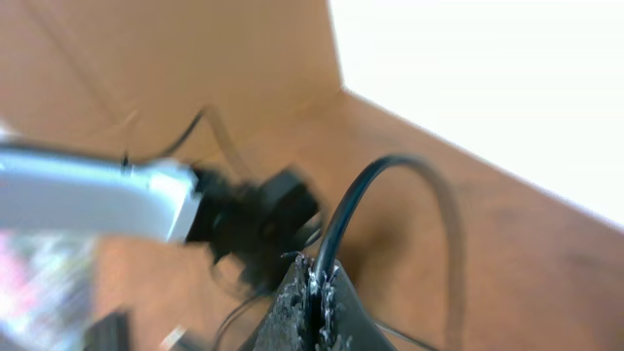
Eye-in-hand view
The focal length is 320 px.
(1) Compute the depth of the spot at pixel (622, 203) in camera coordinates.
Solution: 445 millimeters.
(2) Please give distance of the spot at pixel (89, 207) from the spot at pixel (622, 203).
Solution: 639 millimeters.
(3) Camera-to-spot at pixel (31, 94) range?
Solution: 621 millimeters.
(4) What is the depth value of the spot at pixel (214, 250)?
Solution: 291 millimeters.
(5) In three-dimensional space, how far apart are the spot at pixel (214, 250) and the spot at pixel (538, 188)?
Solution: 547 millimeters.
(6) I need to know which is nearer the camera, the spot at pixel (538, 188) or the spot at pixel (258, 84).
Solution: The spot at pixel (538, 188).
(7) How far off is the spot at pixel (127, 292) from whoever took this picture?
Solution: 611 millimeters.
